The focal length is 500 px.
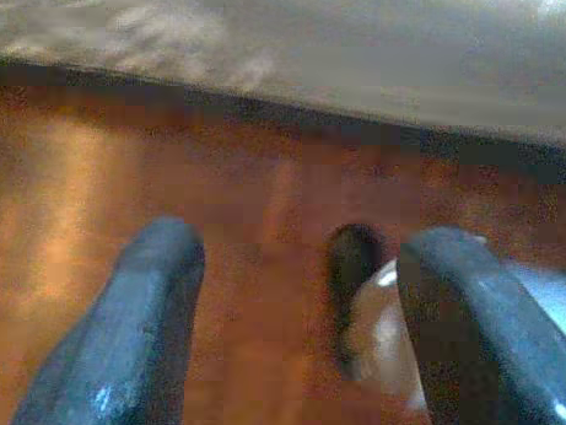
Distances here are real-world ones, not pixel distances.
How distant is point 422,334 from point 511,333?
0.102ft

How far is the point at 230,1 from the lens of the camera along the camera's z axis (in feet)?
0.943

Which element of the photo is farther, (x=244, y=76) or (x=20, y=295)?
(x=20, y=295)

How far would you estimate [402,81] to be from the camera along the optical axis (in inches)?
13.45

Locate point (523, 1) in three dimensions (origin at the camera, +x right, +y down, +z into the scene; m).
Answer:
(0.124, -0.108, 0.259)

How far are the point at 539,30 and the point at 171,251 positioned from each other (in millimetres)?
270

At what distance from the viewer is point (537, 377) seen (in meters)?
0.060

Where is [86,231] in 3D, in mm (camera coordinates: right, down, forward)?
(-265, 26, 655)

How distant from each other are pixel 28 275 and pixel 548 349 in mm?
710

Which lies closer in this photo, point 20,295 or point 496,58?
point 496,58

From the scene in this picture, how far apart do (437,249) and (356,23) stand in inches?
9.11

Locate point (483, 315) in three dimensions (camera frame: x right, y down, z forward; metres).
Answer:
(0.028, 0.014, 0.070)

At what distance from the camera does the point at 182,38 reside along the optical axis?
1.074ft

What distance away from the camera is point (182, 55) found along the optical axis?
1.134ft

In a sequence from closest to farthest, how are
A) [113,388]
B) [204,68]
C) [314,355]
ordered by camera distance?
[113,388]
[204,68]
[314,355]

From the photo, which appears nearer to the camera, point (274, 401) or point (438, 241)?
point (438, 241)

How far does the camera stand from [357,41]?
0.306 meters

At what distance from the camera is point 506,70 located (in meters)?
0.312

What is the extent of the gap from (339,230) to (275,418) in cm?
26.7

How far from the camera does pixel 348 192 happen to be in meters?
0.656

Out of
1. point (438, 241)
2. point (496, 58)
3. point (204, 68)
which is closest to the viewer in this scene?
point (438, 241)

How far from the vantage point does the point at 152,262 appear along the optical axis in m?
0.079

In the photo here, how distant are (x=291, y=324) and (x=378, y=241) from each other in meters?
0.159
